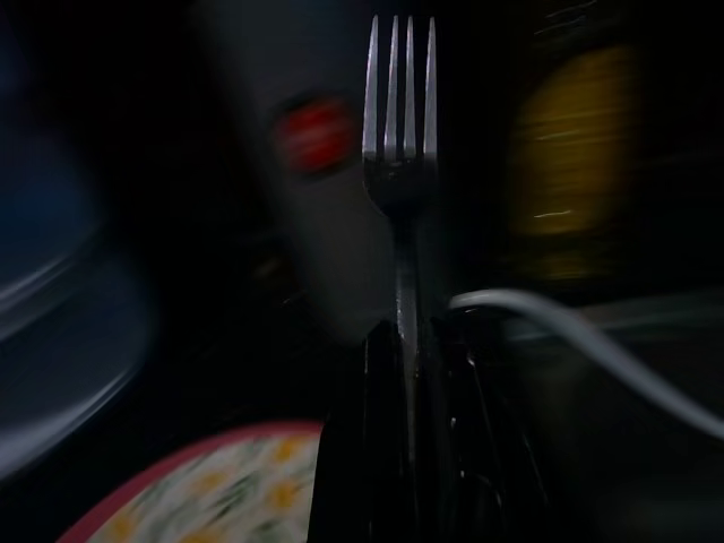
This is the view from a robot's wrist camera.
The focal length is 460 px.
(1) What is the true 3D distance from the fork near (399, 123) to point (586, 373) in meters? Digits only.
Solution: 0.268
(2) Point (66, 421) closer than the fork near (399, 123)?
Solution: No.
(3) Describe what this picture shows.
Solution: In a dark, blurry scene, a black gripper holds a metal fork upright, with a floral-patterned round item with a pink rim at the bottom left, a white cable-like curve at the right, and a yellow object and a red spot in the background.
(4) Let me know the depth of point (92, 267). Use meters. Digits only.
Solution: 0.325
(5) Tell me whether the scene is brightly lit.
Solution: No, it's very dark.
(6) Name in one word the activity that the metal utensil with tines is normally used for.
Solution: Eating
